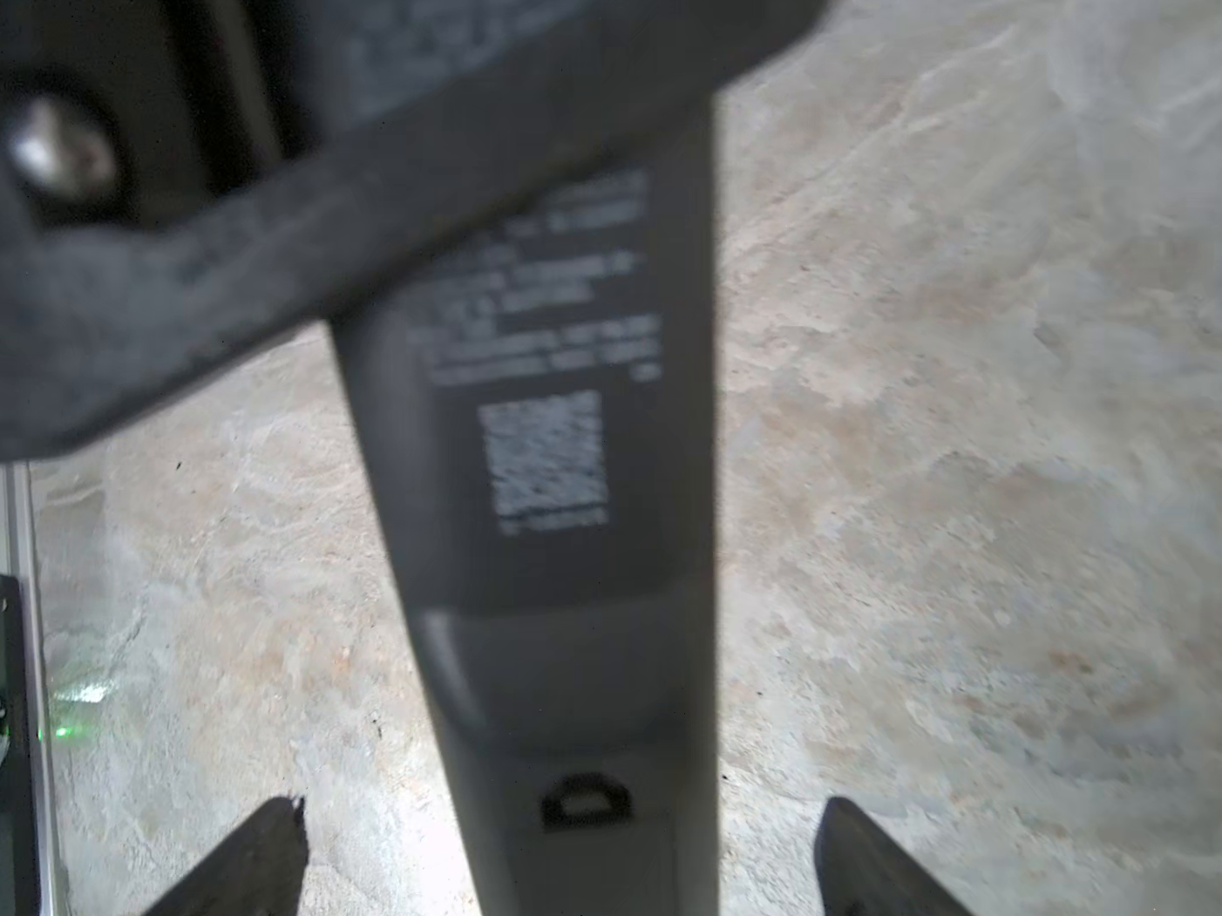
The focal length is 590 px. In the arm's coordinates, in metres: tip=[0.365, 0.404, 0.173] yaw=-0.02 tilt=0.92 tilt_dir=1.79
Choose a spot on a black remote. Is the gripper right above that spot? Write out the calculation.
Black remote: pixel (553, 570)
Going straight down, the gripper lands at: (536, 835)
Error right in the picture: about 0.013 m
Error up in the picture: about 0.030 m
Picture right, in the arm's axes = (cos(yaw), sin(yaw)) = (cos(-0.02), sin(-0.02)) = (1.000, -0.020)
Picture up, in the arm's axes = (-sin(yaw), cos(yaw)) = (0.020, 1.000)
Move = error right * picture right + error up * picture up = 0.013 * (1.000, -0.020) + 0.030 * (0.020, 1.000) = (0.014, 0.030) m
New position = tip + move = (0.365, 0.404) + (0.014, 0.030) = (0.379, 0.434) m
Length of the move = sqrt(0.014^2 + 0.030^2) = 0.033 m
Lined up (within 0.02 m)? 0.033 >= 0.02, so no
